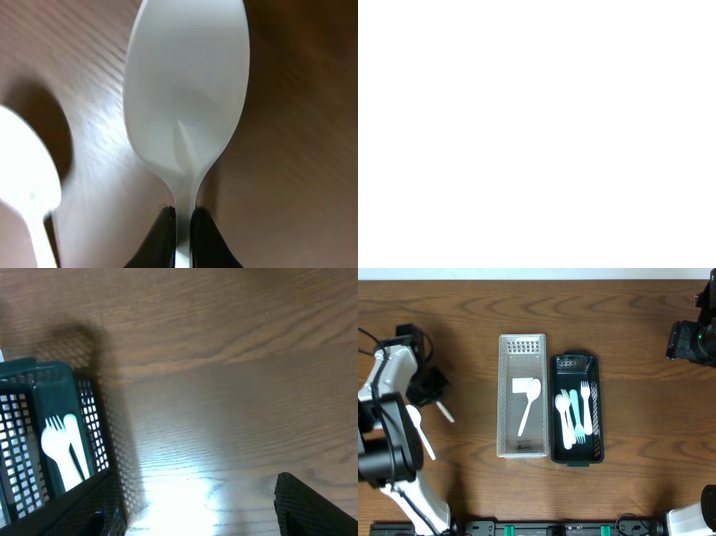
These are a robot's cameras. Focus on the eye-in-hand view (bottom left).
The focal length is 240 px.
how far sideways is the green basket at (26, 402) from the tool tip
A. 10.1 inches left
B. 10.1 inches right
A. 10.1 inches left
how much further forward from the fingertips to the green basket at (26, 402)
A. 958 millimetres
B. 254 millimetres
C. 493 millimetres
B. 254 millimetres
